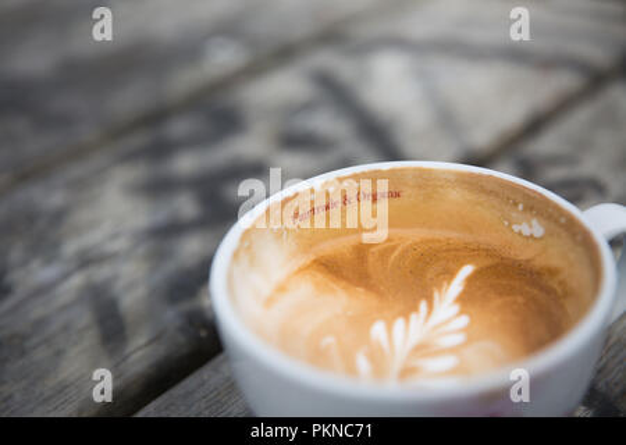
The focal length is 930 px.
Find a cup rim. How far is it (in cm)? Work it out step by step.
Position in the image: (406, 390)
Edge pixels: (212, 303), (610, 309)
Size in the image = √((610 − 212)² + (309 − 303)²) = 398 px
True size ≈ 10.3 cm
Depth = focal length × true size / size in the image = 930 × 10.3 / 398 = 24.1 cm
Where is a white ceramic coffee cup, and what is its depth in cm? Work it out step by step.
Position in the image: (452, 398)
Edge pixels: (230, 359), (619, 314)
Size in the image = √((619 − 230)² + (359 − 314)²) = 392 px
True size ≈ 10.3 cm
Depth = focal length × true size / size in the image = 930 × 10.3 / 392 = 24.4 cm
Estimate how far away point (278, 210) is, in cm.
29.6
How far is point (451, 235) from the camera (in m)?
0.32
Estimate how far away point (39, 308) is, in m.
0.35
